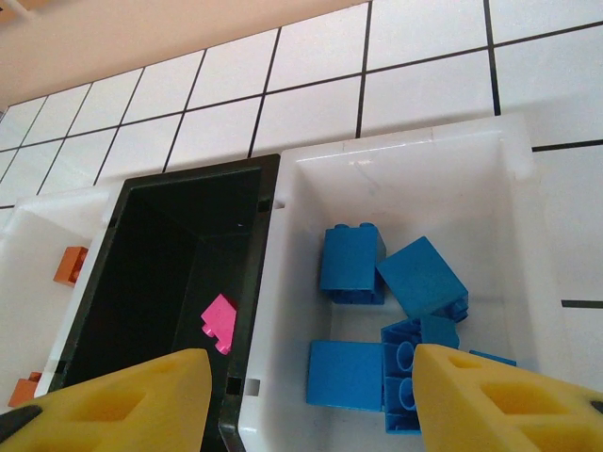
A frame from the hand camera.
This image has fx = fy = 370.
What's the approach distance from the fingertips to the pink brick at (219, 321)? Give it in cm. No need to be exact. Close to 11 cm.
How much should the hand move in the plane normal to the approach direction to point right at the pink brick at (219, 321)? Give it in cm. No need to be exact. The gripper should go 5 cm left and 8 cm down.
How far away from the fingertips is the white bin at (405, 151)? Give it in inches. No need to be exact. I'd put it at 5 in.
